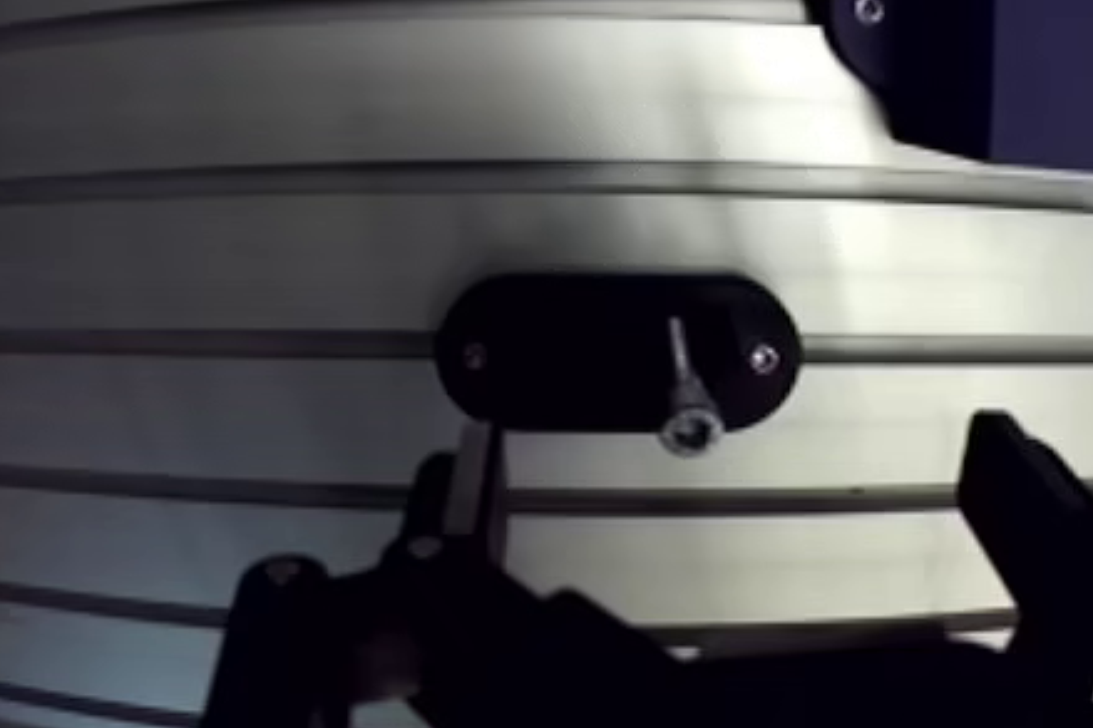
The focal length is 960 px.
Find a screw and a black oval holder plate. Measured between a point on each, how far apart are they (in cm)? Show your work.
Screw: pixel (870, 8), depth ≈ 24.4 cm
Black oval holder plate: pixel (550, 346), depth ≈ 26.4 cm
Offset across the image ≈ 12.9 cm
Depth offset = 26.4 − 24.4 = 2.0 cm
Distance = √(offset across the image² + depth offset²) = √(12.9² + 2.0²) = 13.1 cm
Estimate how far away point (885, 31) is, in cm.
24.4
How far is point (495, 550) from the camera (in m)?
0.14
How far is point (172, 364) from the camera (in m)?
0.28
